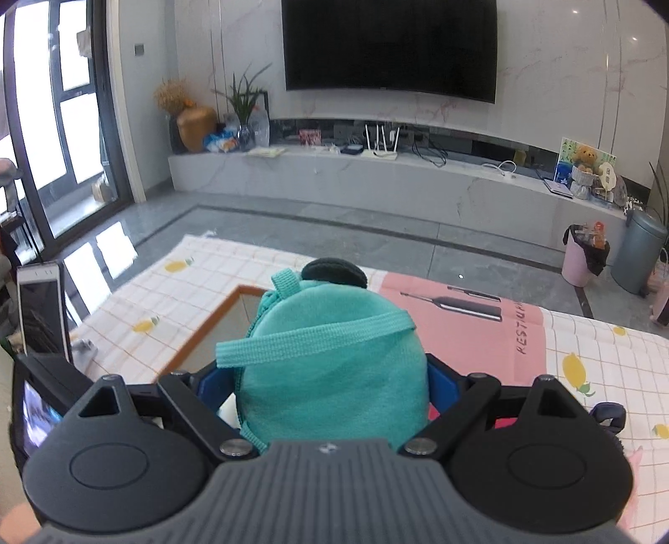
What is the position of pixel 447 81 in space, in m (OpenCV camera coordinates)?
(0.593, -1.009, 1.260)

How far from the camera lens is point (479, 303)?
474 millimetres

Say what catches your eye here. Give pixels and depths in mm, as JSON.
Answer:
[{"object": "pink sheet", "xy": [460, 327], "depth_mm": 439}, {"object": "woven strap", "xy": [314, 339], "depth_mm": 103}]

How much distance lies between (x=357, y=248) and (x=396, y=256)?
0.183 metres

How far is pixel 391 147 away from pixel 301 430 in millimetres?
1744

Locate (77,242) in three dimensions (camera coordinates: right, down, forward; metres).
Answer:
(-1.846, -0.299, 1.750)

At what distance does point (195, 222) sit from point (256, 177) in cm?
46.8

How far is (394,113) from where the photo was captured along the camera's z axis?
1.548m

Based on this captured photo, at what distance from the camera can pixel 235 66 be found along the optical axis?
1.664 metres

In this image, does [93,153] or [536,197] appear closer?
[536,197]

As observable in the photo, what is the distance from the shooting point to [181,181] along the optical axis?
83.81 inches

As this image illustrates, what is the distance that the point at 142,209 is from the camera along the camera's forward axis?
6.636ft

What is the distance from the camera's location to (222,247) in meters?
0.648

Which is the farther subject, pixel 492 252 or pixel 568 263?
pixel 492 252

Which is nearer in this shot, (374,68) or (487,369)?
(487,369)

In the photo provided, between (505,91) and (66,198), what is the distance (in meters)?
3.422

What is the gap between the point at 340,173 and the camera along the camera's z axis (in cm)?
164.4

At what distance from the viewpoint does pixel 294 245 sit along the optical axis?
1.477 m
